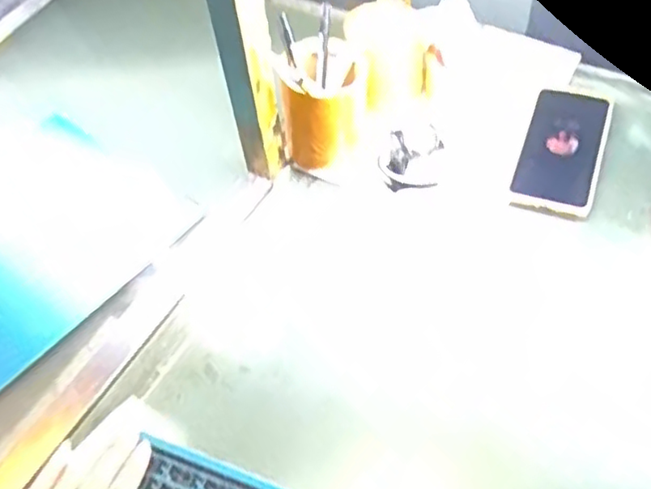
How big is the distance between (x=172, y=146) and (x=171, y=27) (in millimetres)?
225

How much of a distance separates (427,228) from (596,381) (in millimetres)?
204

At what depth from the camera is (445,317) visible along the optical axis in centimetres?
59.8

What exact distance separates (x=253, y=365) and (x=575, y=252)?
313 mm

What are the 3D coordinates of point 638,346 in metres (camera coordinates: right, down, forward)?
(0.269, 0.087, 0.556)

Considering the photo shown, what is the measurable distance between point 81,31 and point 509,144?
28.40 inches

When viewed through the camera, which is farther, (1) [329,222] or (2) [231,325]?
(1) [329,222]

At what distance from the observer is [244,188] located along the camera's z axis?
667mm

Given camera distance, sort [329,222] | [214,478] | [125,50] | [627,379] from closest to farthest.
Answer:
[214,478] → [627,379] → [329,222] → [125,50]

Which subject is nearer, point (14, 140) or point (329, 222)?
point (329, 222)

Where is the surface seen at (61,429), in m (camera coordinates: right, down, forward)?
(-0.215, 0.150, 0.527)

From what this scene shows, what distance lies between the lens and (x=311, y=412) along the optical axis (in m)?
0.557

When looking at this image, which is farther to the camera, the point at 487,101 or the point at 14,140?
the point at 14,140

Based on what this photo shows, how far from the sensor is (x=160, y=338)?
568 millimetres

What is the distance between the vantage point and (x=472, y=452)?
22.25 inches

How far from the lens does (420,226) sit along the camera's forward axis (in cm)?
63.8

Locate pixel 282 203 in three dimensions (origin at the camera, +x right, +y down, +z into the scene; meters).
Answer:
(-0.044, -0.041, 0.654)

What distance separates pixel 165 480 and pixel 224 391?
84 millimetres

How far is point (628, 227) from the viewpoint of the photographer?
1.944 feet

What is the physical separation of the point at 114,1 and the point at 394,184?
0.639 metres

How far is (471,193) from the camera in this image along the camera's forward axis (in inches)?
25.35

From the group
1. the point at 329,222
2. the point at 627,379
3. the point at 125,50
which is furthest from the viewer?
the point at 125,50

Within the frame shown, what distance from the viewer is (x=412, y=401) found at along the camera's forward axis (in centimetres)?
57.7
